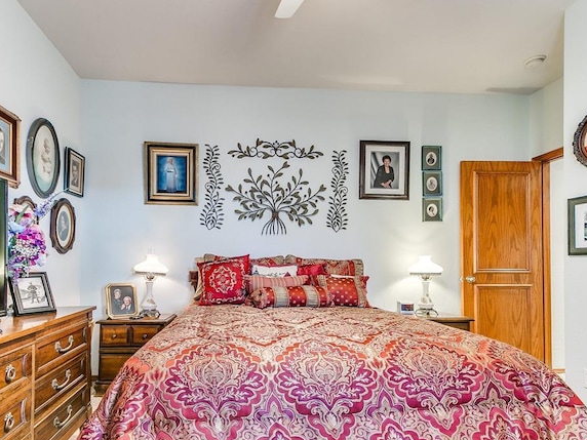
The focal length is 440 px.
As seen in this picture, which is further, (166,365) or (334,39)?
(334,39)

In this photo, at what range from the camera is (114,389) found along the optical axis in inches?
67.4

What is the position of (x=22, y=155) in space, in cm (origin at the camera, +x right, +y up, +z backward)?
(-179, 43, -290)

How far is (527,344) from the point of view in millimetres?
4186

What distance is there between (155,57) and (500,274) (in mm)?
3690

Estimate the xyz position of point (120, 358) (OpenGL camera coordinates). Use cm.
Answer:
(-139, -111, -353)

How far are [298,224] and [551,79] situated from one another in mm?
2701

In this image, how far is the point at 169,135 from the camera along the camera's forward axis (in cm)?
416

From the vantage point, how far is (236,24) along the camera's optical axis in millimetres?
3086

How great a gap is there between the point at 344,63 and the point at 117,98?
6.98 ft

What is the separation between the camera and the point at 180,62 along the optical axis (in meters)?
3.70

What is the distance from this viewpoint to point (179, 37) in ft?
10.7

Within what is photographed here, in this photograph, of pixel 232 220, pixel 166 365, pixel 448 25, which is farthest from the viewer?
pixel 232 220

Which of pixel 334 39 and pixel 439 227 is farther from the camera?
pixel 439 227

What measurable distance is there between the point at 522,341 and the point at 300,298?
2387 mm

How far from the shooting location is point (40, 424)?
2158 mm

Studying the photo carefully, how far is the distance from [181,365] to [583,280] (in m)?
2.57

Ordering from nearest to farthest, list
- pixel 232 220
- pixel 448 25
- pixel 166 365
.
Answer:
pixel 166 365 → pixel 448 25 → pixel 232 220

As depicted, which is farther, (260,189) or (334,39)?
(260,189)

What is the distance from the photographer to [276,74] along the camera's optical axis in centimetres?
396

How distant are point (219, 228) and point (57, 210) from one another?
1350mm

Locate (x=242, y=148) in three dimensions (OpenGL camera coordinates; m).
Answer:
(-0.49, 0.69, -4.21)

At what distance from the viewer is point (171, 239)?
13.4 feet
